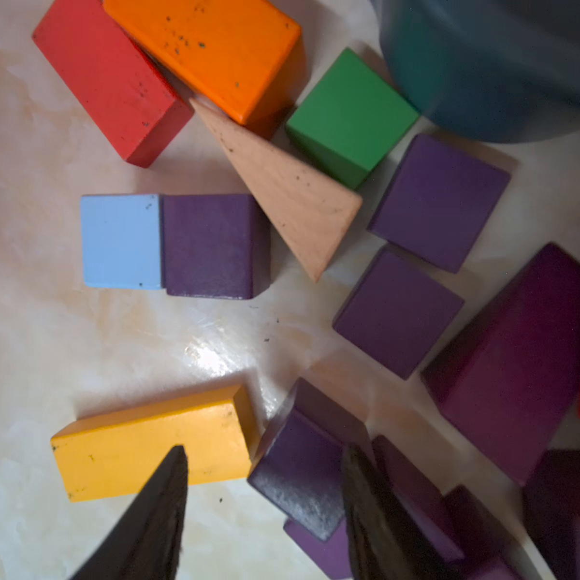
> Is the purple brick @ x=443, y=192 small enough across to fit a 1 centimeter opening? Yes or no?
no
